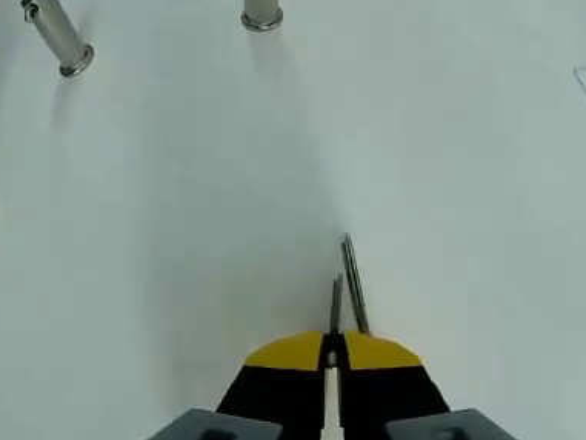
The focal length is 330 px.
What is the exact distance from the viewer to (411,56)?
16.6 cm

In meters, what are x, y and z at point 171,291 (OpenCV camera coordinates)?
(-0.051, 0.031, 0.129)

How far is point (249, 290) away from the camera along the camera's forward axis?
0.430 ft

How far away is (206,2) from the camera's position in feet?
0.568

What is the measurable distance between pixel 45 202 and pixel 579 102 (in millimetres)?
366

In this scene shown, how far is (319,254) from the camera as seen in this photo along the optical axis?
0.136 metres

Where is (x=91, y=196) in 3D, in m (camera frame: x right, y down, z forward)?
(-0.099, -0.009, 0.138)

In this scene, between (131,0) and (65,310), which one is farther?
(131,0)

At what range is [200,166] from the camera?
5.66 inches

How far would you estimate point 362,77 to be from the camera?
0.160 meters

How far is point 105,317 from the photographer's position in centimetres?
12.4

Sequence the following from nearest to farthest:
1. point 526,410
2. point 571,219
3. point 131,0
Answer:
point 526,410 → point 571,219 → point 131,0

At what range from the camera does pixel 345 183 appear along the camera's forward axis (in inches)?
5.67

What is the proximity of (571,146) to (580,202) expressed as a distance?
41mm

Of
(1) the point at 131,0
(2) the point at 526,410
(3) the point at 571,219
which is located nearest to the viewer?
(2) the point at 526,410

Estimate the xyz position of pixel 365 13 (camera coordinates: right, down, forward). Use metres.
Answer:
(0.045, -0.132, 0.174)

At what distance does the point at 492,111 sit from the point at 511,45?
0.267 ft

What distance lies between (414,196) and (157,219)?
0.117m

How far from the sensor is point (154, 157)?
0.473ft

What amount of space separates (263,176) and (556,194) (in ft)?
0.553

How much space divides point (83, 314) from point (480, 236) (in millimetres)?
191

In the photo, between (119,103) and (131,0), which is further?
(131,0)
